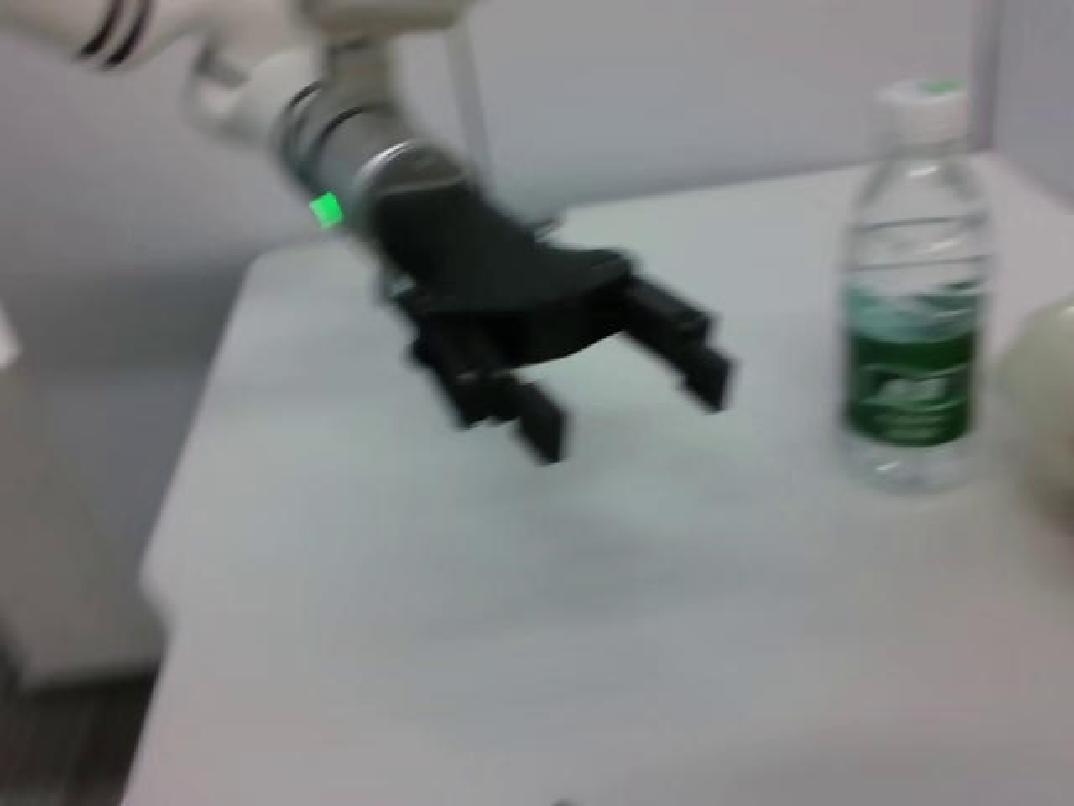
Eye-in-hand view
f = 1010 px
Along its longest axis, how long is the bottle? 0.174 metres
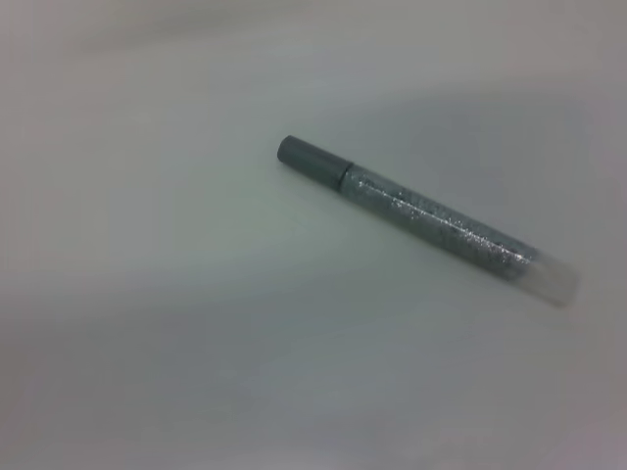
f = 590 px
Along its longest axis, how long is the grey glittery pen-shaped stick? 0.133 metres
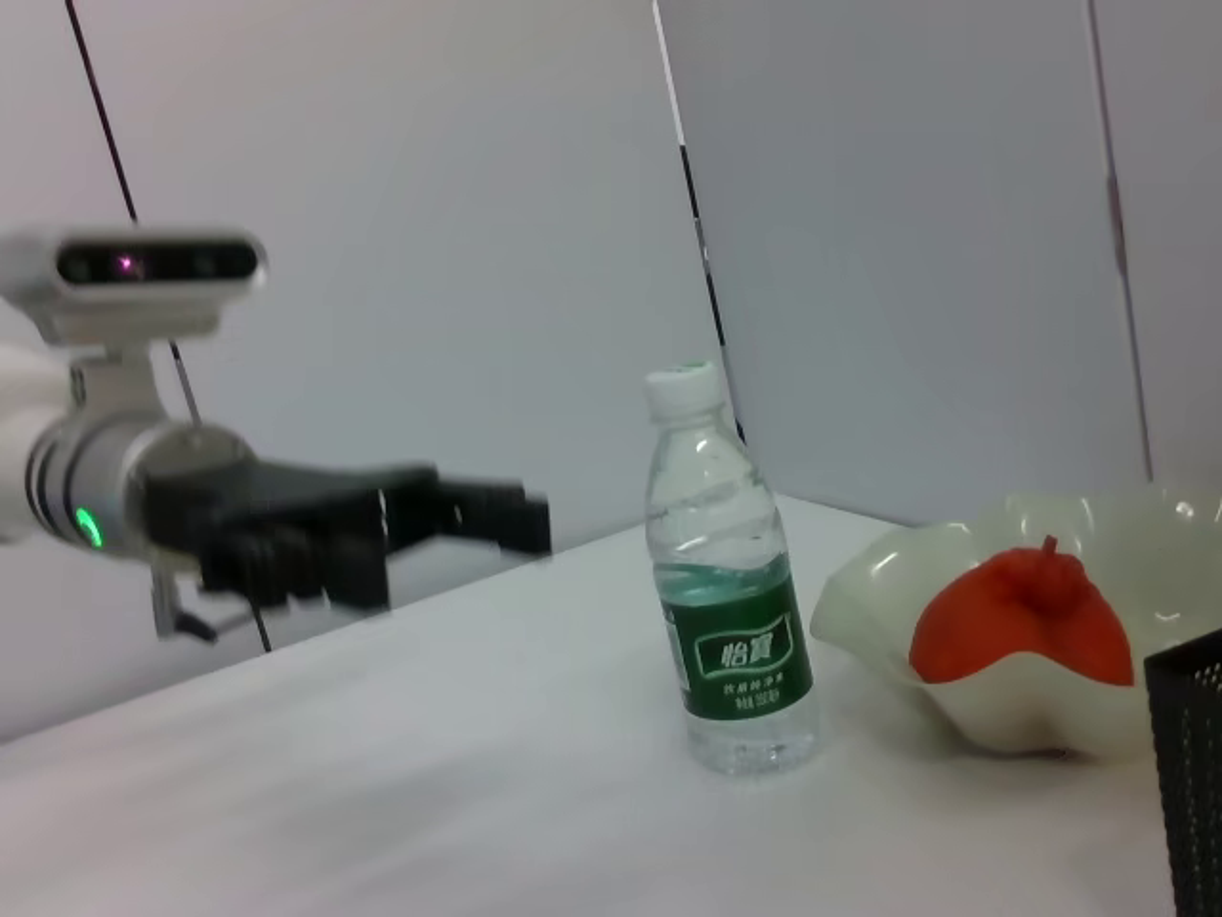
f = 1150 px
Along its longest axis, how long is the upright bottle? 0.177 metres
